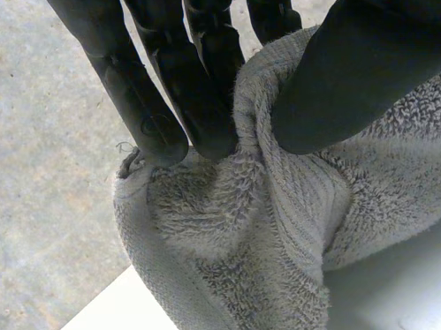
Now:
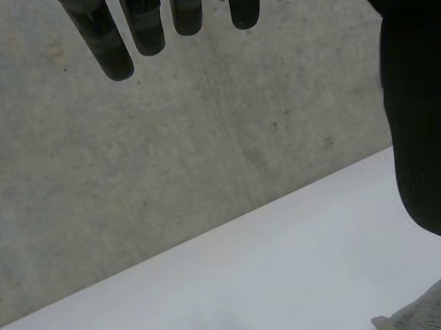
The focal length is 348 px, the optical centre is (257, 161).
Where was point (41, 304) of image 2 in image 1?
[81, 306]
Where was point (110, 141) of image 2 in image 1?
[86, 134]
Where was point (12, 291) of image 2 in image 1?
[49, 303]
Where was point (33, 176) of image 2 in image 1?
[23, 192]
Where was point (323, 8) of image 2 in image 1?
out of view
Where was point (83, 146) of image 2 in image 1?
[61, 146]
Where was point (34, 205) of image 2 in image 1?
[35, 218]
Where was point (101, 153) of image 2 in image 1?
[81, 148]
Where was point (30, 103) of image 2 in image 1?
out of view
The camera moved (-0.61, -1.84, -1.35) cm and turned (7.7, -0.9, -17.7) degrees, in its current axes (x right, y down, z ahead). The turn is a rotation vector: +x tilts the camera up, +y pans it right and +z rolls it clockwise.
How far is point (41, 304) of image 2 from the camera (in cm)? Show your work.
Same point in image 1: (81, 306)
Lens distortion: small
Corrected for the turn = (81, 306) rotated by (-7.7, 0.9, 17.7) degrees = (33, 298)
Disparity in x = 33 - 41 = -8 px, too small to triangulate
Estimated depth ~ 60.2 cm
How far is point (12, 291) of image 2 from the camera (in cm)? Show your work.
Same point in image 1: (49, 303)
Lens distortion: small
Corrected for the turn = (49, 303) rotated by (-7.7, 0.9, 17.7) degrees = (4, 284)
Disparity in x = 4 - 12 = -8 px, too small to triangulate
Estimated depth ~ 58.6 cm
